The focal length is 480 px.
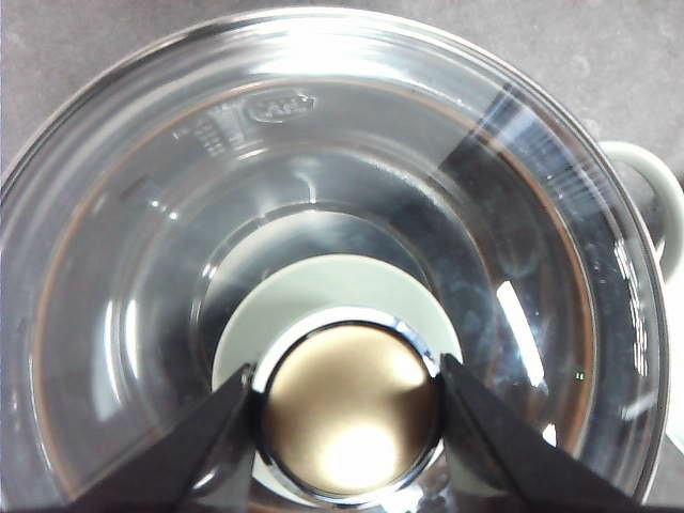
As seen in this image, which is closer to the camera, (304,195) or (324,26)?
(324,26)

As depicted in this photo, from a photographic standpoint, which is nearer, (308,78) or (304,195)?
(308,78)

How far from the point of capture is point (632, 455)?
17.9 centimetres

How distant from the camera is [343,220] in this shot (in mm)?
269

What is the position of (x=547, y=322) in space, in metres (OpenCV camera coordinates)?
(0.083, 0.029, 0.212)

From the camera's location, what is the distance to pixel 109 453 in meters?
0.194

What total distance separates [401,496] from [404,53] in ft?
0.487

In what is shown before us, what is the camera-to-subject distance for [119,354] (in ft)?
0.685

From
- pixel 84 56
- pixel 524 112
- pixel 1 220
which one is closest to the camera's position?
pixel 1 220

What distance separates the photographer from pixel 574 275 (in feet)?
0.641

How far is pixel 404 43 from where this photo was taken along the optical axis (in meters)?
0.171

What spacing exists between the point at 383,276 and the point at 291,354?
0.113 feet

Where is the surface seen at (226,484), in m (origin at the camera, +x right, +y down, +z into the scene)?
(-0.020, 0.035, 0.075)

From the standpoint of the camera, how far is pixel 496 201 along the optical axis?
0.215m

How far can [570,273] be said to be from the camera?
19.7 centimetres

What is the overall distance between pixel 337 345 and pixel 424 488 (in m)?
0.034

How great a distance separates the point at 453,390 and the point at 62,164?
0.141 meters

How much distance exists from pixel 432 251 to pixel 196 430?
0.202 meters

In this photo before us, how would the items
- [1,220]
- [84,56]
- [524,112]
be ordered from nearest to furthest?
1. [1,220]
2. [524,112]
3. [84,56]

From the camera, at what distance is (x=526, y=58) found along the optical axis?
0.322m

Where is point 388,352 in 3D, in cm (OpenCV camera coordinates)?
(0.7, 1.9, 9.7)

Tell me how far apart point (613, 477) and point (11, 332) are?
0.719 ft

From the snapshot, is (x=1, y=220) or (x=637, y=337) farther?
(x=637, y=337)
